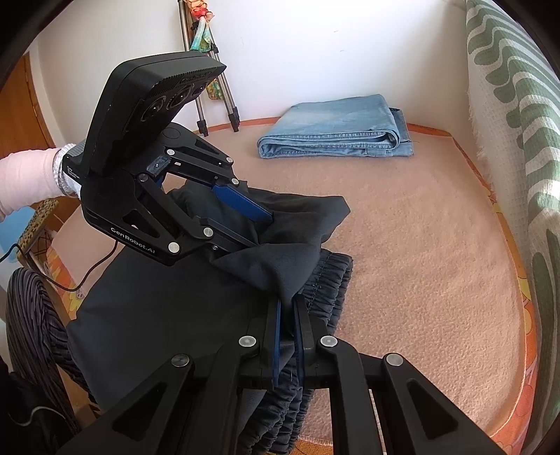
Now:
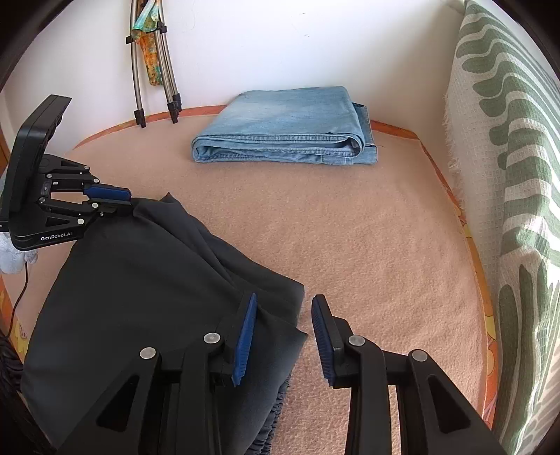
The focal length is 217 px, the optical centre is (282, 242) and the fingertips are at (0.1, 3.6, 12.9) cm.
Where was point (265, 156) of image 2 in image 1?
[320, 151]
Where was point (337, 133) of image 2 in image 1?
[376, 129]
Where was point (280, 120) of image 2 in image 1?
[331, 123]
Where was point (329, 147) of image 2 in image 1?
[371, 141]
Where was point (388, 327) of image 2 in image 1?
[427, 271]
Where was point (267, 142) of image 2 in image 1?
[321, 140]
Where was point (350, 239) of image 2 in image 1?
[392, 207]
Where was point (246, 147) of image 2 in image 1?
[304, 144]
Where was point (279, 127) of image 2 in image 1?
[330, 129]
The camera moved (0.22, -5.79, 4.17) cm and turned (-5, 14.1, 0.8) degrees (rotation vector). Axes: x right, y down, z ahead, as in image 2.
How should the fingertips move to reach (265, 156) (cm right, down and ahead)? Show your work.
Match in image 1: (320, 151)
Lens distortion: too large to triangulate
Depth ≈ 26.2 cm
Right of the camera ≈ -2.2 cm
Down from the camera ≈ -11.0 cm
From the fingertips = (right, down, depth) − fingertips = (-2.2, -11.0, 26.2) − (0.1, 3.6, 12.9) = (-2.3, -14.6, 13.3) cm
If I closed now, would that point be between the fingertips? no
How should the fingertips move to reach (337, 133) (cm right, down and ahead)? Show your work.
Match in image 1: (376, 129)
Lens distortion: too large to triangulate
Depth ≈ 23.5 cm
Right of the camera ≈ 6.7 cm
Down from the camera ≈ -13.3 cm
From the fingertips = (right, down, depth) − fingertips = (6.7, -13.3, 23.5) − (0.1, 3.6, 12.9) = (6.6, -16.9, 10.6) cm
If I closed now, would that point be between the fingertips? no
